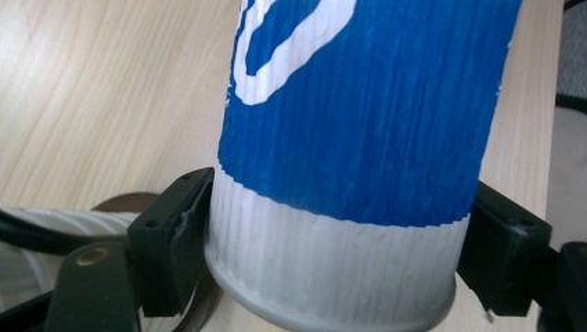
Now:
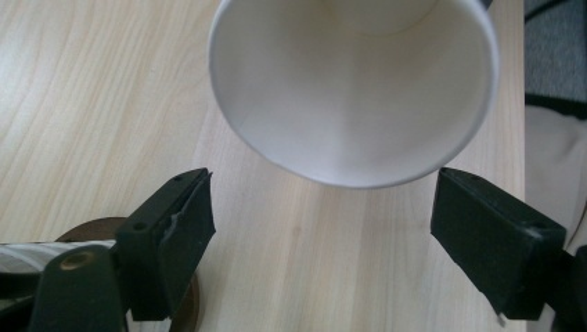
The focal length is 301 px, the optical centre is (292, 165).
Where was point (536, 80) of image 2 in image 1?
[566, 80]
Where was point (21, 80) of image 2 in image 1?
[60, 57]
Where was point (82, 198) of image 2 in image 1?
[114, 172]
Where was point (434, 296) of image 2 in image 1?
hidden
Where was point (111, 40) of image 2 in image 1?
[145, 21]
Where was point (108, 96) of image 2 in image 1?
[141, 75]
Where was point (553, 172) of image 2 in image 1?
[576, 176]
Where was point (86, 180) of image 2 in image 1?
[118, 156]
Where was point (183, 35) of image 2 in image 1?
[214, 19]
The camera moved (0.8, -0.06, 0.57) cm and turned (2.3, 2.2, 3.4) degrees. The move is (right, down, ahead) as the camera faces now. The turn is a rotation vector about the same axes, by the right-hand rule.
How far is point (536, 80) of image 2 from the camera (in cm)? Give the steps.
Match in image 1: (566, 80)
Lens distortion: small
Without the rotation = (566, 80) rotated by (-2.3, -2.2, -3.4) degrees = (538, 80)
Shift in x = 538 - 536 = 2 px, too small to triangulate
Estimated depth: about 92.0 cm
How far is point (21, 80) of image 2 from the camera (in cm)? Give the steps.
Match in image 1: (60, 57)
Lens distortion: small
Without the rotation = (60, 57) rotated by (-2.3, -2.2, -3.4) degrees = (38, 82)
Shift in x = 38 - 21 = 17 px
Pixels from centre = 38 - 292 = -254 px
Depth = (focal length * move right - pixels from centre * move ahead) / shift = (301 * 0.8 - (-254) * 0.57) / 17 = (240.8 - (-144.78)) / 17 = 385.58 / 17 = 22.7 cm
